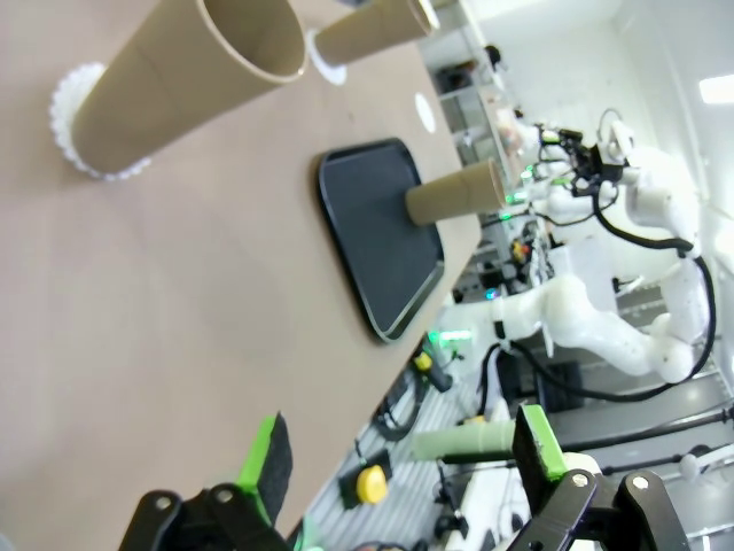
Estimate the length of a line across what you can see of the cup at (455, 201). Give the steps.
Actual size ≈ 6.9 cm
Edges: (450, 174), (458, 216)
Size in pixels = sqrt((458 - 450)^2 + (216 - 174)^2) = 43 px
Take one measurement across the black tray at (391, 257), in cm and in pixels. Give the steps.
Actual size ≈ 26.2 cm
Edges: (355, 146), (413, 317)
Size in pixels = sqrt((413 - 355)^2 + (317 - 146)^2) = 181 px
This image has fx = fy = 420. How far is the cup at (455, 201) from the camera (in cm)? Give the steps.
Depth = focal length * actual size / size in pixels = 420 * 6.9 / 43 = 67.4 cm
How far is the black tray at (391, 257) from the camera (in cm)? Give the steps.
Depth = focal length * actual size / size in pixels = 420 * 26.2 / 181 = 60.8 cm
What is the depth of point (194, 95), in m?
0.185
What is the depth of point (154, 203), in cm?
28.8
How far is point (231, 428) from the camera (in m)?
0.311
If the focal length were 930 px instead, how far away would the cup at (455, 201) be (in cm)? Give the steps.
Depth = focal length * actual size / size in pixels = 930 * 6.9 / 43 = 149.2 cm
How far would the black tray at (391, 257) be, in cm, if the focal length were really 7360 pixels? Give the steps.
Depth = focal length * actual size / size in pixels = 7360 * 26.2 / 181 = 1065.4 cm
